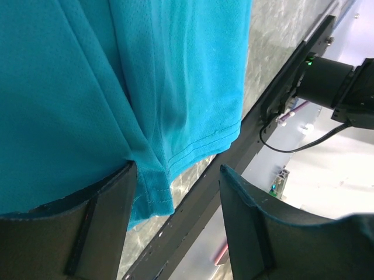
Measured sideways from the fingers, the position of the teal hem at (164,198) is 0.4 in left.
